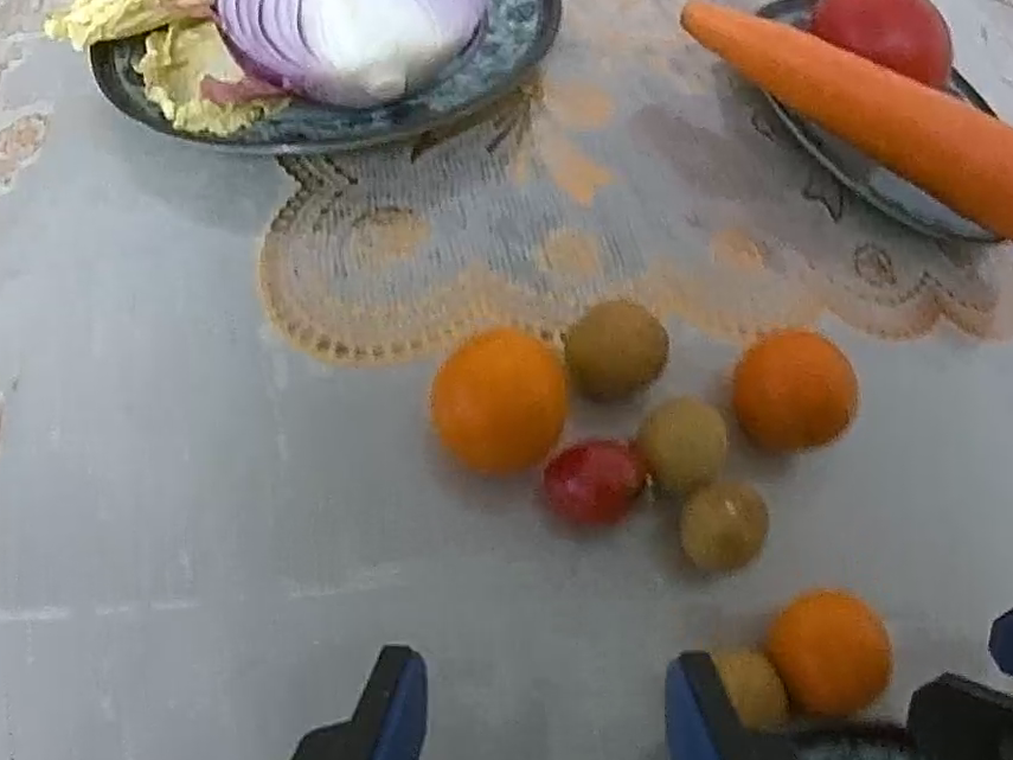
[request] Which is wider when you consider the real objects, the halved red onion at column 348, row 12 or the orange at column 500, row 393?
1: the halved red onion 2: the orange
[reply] 1
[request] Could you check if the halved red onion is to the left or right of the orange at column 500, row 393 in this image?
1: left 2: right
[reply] 1
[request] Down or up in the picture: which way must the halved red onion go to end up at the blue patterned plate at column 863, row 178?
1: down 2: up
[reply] 1
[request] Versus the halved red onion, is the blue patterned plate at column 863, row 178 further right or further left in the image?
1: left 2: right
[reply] 2
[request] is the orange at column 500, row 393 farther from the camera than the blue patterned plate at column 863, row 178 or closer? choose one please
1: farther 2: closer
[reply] 2
